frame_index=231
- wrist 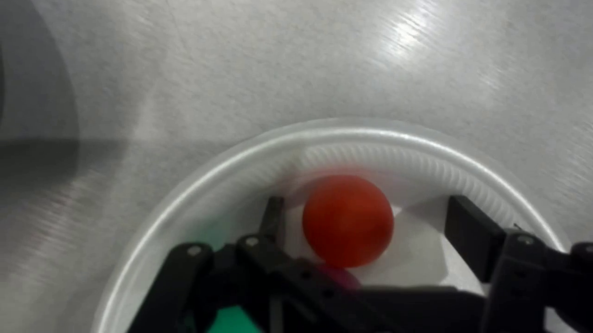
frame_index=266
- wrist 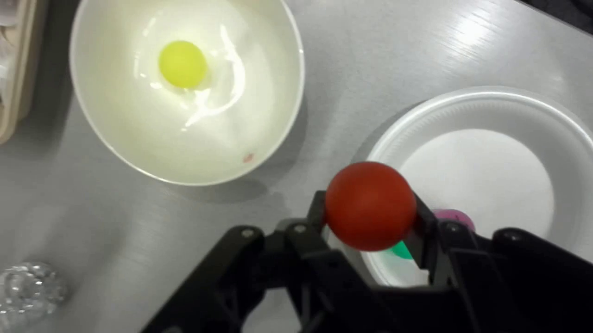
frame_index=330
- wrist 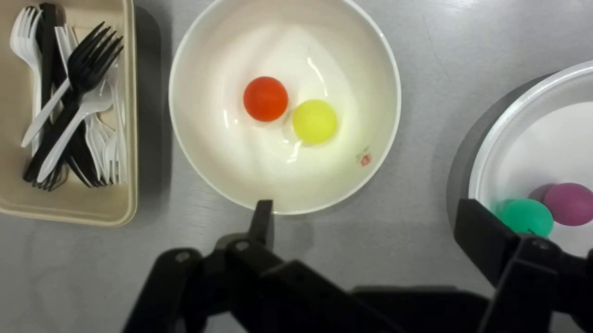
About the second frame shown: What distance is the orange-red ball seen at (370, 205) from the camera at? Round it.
14 cm
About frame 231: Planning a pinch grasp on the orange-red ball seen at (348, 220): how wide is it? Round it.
4 cm
